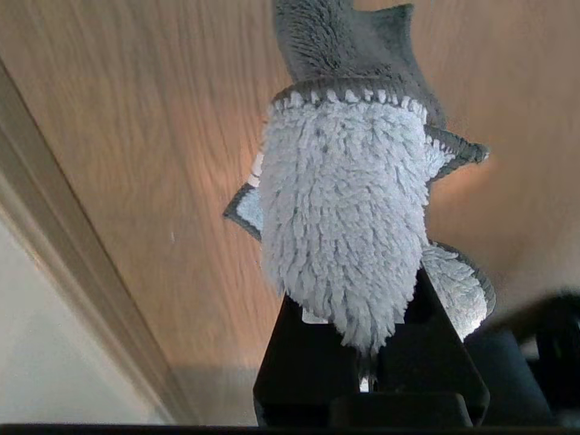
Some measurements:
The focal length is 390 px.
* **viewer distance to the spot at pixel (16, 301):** 371 millimeters.
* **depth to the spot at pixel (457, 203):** 396 millimeters.
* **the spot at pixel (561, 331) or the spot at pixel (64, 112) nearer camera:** The spot at pixel (64, 112).
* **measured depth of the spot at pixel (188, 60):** 306 millimeters.
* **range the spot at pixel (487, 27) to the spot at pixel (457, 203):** 175 millimeters.
